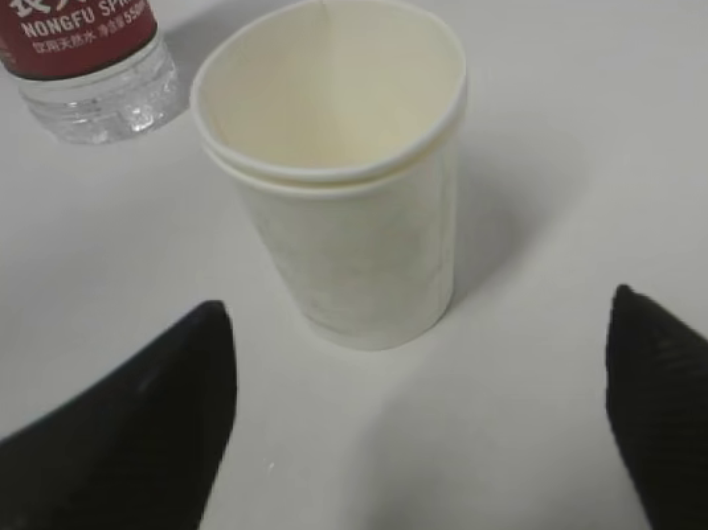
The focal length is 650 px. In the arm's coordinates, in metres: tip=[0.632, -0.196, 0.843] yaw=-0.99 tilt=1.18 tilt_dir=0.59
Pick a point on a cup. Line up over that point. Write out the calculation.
Cup: at (331, 105)
Spot straight below the gripper: (423, 479)
Offset right in the picture ≈ -0.026 m
Offset up in the picture ≈ 0.092 m
Picture right, in the arm's axes = (cos(yaw), sin(yaw)) = (cos(-0.99), sin(-0.99)) = (0.549, -0.836)
Picture up, in the arm's axes = (-sin(yaw), cos(yaw)) = (0.836, 0.549)
Move = offset right · picture right + offset up · picture up = -0.026 · (0.549, -0.836) + 0.092 · (0.836, 0.549) = (0.063, 0.072) m
Target = tip + move = (0.632, -0.196) + (0.063, 0.072) = (0.695, -0.124) m
Distance to move = √(0.063² + 0.072²) = 0.096 m
Lined up to begin with (within 0.02 m)? 0.096 ≥ 0.02, so no
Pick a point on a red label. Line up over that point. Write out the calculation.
Red label: at (74, 11)
Spot straight below the gripper: (423, 479)
Offset right in the picture ≈ -0.126 m
Offset up in the picture ≈ 0.157 m
Picture right, in the arm's axes = (cos(yaw), sin(yaw)) = (cos(-0.99), sin(-0.99)) = (0.549, -0.836)
Picture up, in the arm's axes = (-sin(yaw), cos(yaw)) = (0.836, 0.549)
Move = offset right · picture right + offset up · picture up = -0.126 · (0.549, -0.836) + 0.157 · (0.836, 0.549) = (0.062, 0.192) m
Target = tip + move = (0.632, -0.196) + (0.062, 0.192) = (0.694, -0.004) m
Distance to move = √(0.062² + 0.192²) = 0.202 m
Lined up to begin with (within 0.02 m)? 0.202 ≥ 0.02, so no
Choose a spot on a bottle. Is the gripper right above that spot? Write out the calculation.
Bottle: at (84, 50)
Spot straight below the gripper: (423, 479)
Offset right in the picture ≈ -0.127 m
Offset up in the picture ≈ 0.154 m
Picture right, in the arm's axes = (cos(yaw), sin(yaw)) = (cos(-0.99), sin(-0.99)) = (0.549, -0.836)
Picture up, in the arm's axes = (-sin(yaw), cos(yaw)) = (0.836, 0.549)
Move = offset right · picture right + offset up · picture up = -0.127 · (0.549, -0.836) + 0.154 · (0.836, 0.549) = (0.059, 0.191) m
Target = tip + move = (0.632, -0.196) + (0.059, 0.191) = (0.691, -0.005) m
Distance to move = √(0.059² + 0.191²) = 0.200 m
Lined up (within 0.02 m)? 0.200 ≥ 0.02, so no
